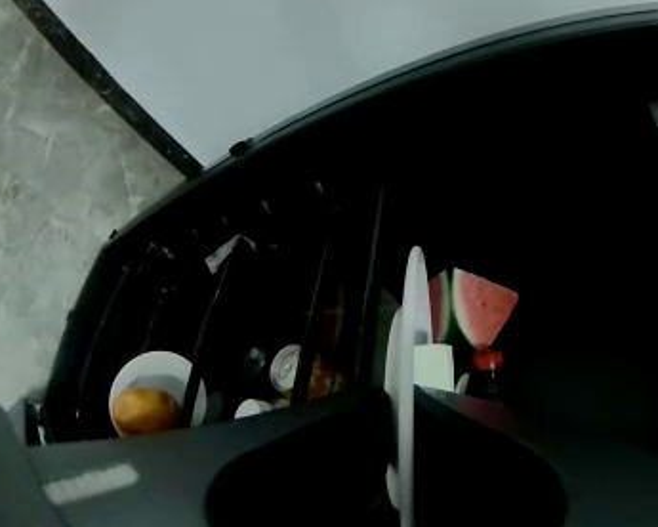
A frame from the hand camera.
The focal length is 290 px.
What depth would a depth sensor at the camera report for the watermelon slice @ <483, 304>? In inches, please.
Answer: 10.6 in
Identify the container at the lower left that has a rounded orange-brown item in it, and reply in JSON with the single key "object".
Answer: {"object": "white bowl"}
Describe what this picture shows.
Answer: A wide-angle view of a dark, divided container or rack holding a white bowl with a rounded orange-brown item, a can, watermelon pieces and a red-capped bottle, with a pale surface and a grey marbled floor beyond it.
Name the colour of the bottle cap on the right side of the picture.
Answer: Red
